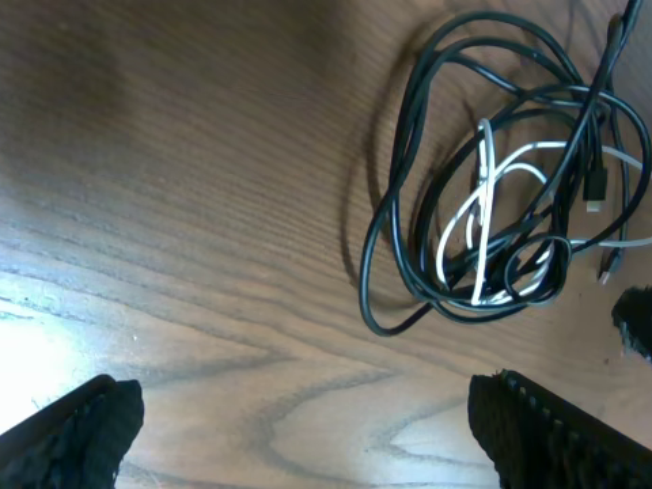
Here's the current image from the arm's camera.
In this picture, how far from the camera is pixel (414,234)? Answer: About 24.8 centimetres
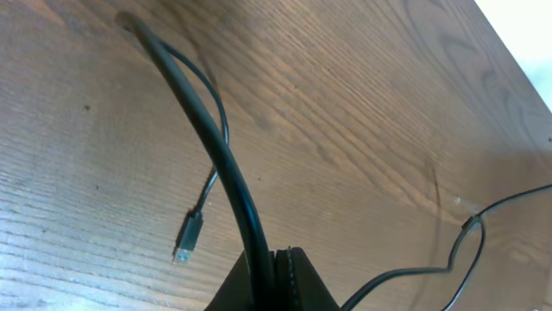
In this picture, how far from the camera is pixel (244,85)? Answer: About 28.2 centimetres
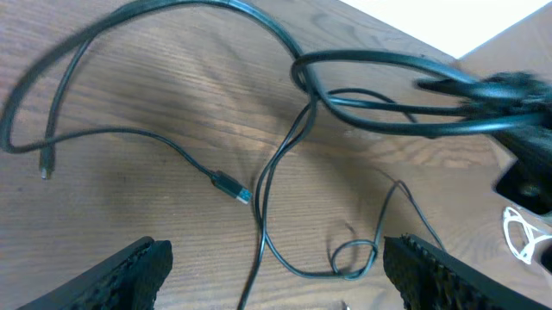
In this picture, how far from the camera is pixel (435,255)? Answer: About 7.5 centimetres
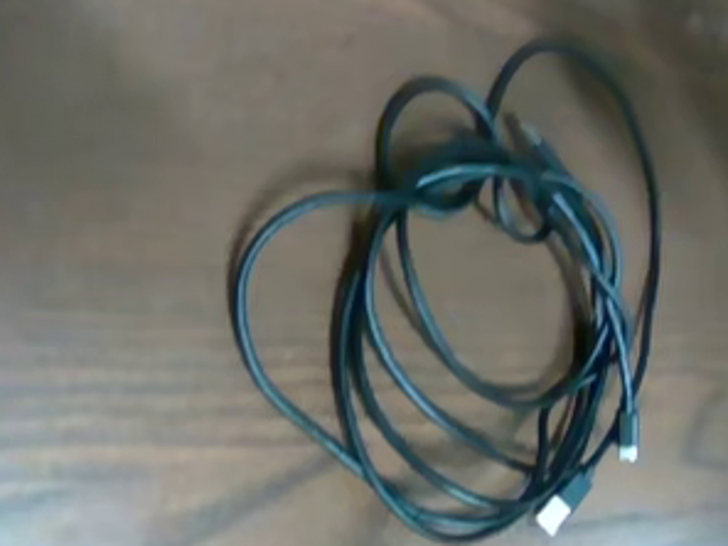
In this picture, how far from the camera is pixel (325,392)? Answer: About 30.5 centimetres
